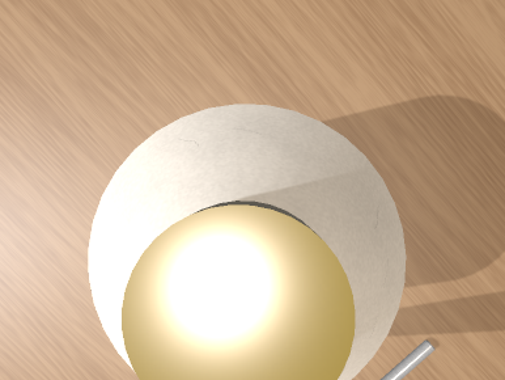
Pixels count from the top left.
distance from camera to the spot at (241,87)? In millimetres, please.

Looks like 197 millimetres.

distance from camera to the bottle seen at (246,273)? In millimetres, please.

Looks like 62 millimetres.

distance from camera to the spot at (326,34)? In millimetres, please.

Looks like 196 millimetres.

distance from camera to the spot at (502,156)? In millimetres, please.

Looks like 195 millimetres.

distance from camera to the spot at (425,330)? In millimetres, please.

Looks like 197 millimetres.

distance from camera to the spot at (203,323)? In millimetres, please.

Looks like 62 millimetres.

Depth reading at the spot at (90,43)? In millimetres, please.

198 millimetres or so.

Looking at this photo, what's the depth of the spot at (418,19)? In millimetres, please.

Somewhere near 195 millimetres.

